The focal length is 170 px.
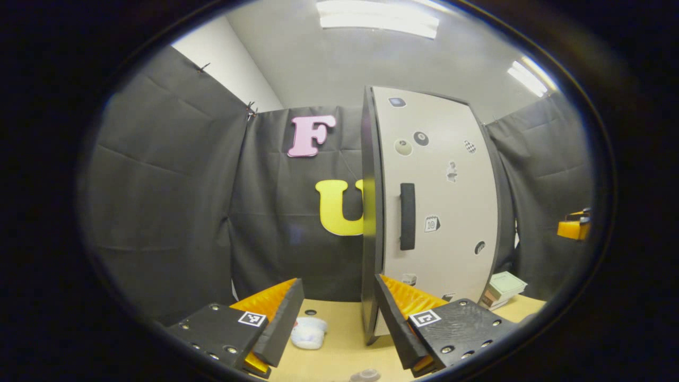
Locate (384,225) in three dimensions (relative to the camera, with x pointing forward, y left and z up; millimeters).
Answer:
(356, -101, -80)

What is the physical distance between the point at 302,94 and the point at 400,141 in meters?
2.601

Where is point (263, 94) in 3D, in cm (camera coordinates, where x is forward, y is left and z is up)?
(184.0, 106.3, 158.3)

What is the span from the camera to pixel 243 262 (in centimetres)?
82.0

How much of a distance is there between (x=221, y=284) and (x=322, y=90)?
2834 millimetres

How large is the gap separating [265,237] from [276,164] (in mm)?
487

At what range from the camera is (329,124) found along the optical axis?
1.037 meters

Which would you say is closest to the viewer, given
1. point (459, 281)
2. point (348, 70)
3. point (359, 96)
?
point (459, 281)

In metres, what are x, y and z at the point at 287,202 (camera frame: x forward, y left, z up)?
(0.898, 0.279, -0.058)

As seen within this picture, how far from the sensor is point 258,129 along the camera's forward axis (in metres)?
1.017

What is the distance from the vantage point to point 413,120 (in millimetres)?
393

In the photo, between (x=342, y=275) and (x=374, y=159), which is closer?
(x=374, y=159)

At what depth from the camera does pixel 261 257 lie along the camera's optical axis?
836mm

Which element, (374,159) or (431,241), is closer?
(431,241)

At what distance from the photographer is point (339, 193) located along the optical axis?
899 millimetres

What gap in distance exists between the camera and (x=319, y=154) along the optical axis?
3.224 ft

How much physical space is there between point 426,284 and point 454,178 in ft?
0.977

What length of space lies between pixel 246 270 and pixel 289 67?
8.645 feet

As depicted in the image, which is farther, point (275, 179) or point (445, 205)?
point (275, 179)

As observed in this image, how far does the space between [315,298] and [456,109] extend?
1.223 meters

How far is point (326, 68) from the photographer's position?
1702 millimetres

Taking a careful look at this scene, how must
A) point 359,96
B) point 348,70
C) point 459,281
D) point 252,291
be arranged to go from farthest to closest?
point 359,96
point 348,70
point 252,291
point 459,281

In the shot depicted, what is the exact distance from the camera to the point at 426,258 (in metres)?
0.320
